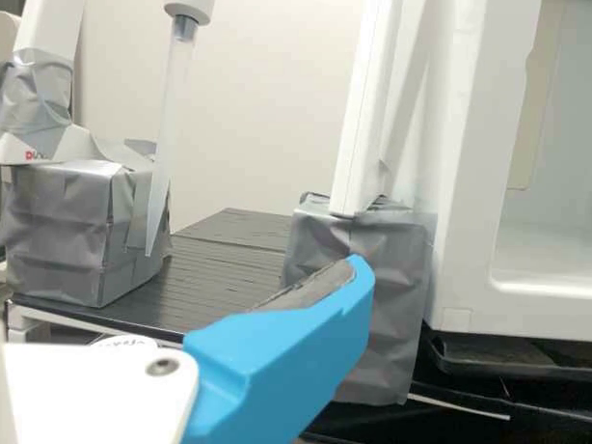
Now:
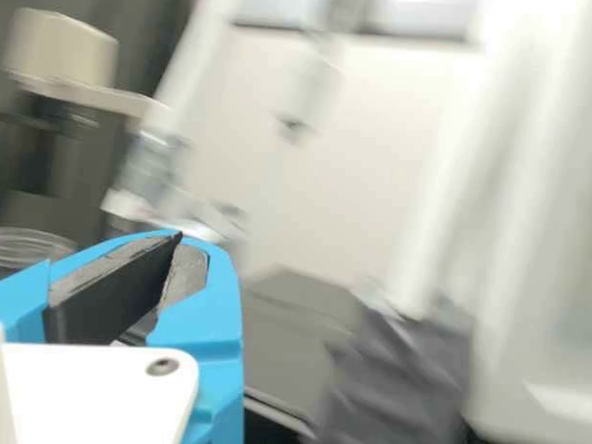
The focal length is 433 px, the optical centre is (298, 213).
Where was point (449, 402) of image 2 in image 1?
[403, 302]
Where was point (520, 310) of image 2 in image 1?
[466, 191]
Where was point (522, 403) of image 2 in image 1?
[478, 290]
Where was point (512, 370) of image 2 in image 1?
[464, 257]
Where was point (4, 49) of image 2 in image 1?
out of view
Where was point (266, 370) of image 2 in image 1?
[210, 309]
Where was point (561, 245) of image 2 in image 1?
[504, 111]
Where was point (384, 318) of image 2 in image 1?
[320, 224]
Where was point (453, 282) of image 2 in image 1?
[396, 182]
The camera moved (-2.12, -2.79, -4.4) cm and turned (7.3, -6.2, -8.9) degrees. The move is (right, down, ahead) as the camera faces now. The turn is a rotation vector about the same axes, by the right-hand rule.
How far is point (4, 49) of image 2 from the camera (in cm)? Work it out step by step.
Same point in image 1: out of view, so can't triangulate
Estimated depth ≈ 75.7 cm
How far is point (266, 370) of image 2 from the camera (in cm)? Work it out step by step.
Same point in image 1: (210, 309)
Lens distortion: small
Corrected for the turn = (210, 309) rotated by (-7.3, 6.2, 8.9) degrees = (237, 355)
Shift in x = 237 - 266 = -29 px
Pixels from centre = 237 - 298 = -61 px
Depth = (focal length * move right - pixels from centre * move ahead) / shift = (433 * (-2.12) - (-61) * (-4.4)) / (-29) = (-917.96 - 268.4) / (-29) = -1186.36 / (-29) = 40.9 cm
